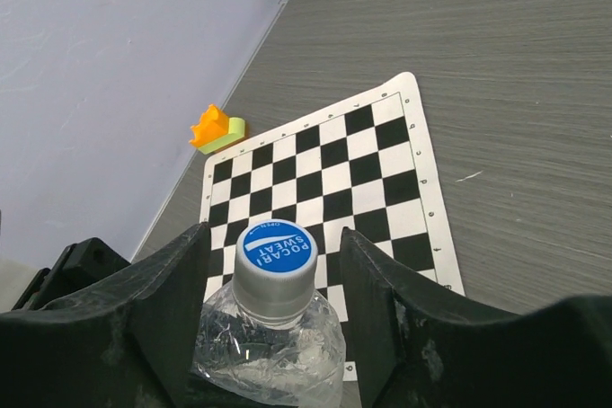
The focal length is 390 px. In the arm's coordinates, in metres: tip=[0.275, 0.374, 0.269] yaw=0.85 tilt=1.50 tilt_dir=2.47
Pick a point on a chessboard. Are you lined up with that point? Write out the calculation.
Chessboard: at (335, 172)
Spot straight below the gripper: (272, 237)
Gap right in the image: about -0.078 m (measured in the arm's xy plane; from this camera angle, the point appears right of the landing spot)
Gap up in the image: about 0.216 m
Image right, in the arm's axes = (cos(yaw), sin(yaw)) = (cos(0.85), sin(0.85)) = (0.660, 0.751)
Image up, in the arm's axes = (-sin(yaw), cos(yaw)) = (-0.751, 0.660)
Move = gap right * image right + gap up * image up = -0.078 * (0.660, 0.751) + 0.216 * (-0.751, 0.660) = (-0.214, 0.084) m
New position = tip + move = (0.275, 0.374) + (-0.214, 0.084) = (0.061, 0.458) m
Distance to move = sqrt((-0.214)^2 + 0.084^2) = 0.230 m
Lined up (within 0.02 m)? 0.230 >= 0.02, so no
